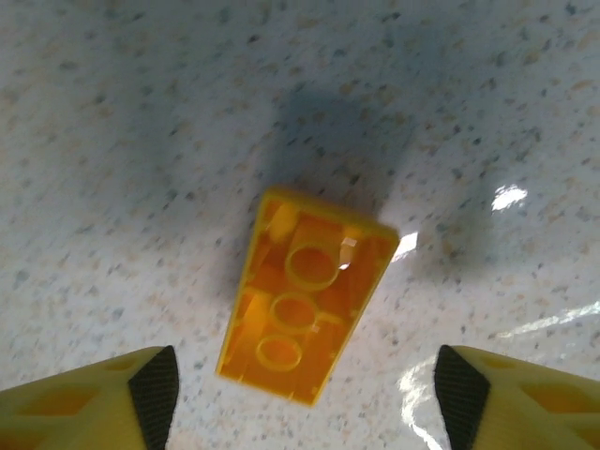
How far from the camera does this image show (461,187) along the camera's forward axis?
3.73 inches

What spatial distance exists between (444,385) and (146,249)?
0.318ft

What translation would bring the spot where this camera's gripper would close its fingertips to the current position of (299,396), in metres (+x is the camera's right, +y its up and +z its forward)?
(-0.002, -0.015, 0.016)

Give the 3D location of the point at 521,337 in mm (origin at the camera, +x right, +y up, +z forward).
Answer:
(69, -34, 113)

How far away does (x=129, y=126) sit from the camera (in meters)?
0.101

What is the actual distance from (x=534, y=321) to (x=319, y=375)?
0.067 meters

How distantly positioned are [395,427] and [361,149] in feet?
0.362

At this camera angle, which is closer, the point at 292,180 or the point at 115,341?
the point at 292,180

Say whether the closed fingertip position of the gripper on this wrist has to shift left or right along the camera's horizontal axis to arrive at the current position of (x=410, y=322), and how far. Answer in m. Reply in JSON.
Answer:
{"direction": "right", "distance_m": 0.033}

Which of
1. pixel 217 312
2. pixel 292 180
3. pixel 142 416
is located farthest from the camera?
pixel 217 312

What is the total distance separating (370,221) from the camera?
0.082 metres

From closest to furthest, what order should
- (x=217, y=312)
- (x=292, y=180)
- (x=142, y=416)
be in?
1. (x=142, y=416)
2. (x=292, y=180)
3. (x=217, y=312)

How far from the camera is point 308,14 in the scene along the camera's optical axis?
0.082 meters

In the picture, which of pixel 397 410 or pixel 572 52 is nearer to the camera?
pixel 572 52

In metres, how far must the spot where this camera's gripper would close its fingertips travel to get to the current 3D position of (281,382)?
0.021

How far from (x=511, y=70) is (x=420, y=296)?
0.065m

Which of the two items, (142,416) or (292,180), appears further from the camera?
(292,180)

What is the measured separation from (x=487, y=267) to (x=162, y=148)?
0.098m

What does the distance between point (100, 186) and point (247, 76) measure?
0.192 ft

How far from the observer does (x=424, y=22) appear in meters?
0.079

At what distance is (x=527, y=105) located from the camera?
0.084 m

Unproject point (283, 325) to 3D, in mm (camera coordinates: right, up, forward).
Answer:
(-5, -26, 98)

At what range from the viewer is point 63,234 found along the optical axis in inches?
4.87

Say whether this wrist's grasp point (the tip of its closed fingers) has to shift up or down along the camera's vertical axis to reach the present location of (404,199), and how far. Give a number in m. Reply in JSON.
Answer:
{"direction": "up", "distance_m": 0.043}

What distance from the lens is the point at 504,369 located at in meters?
0.074

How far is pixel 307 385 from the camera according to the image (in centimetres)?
10.8

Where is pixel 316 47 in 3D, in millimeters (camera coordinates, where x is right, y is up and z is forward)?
(4, 42, 85)
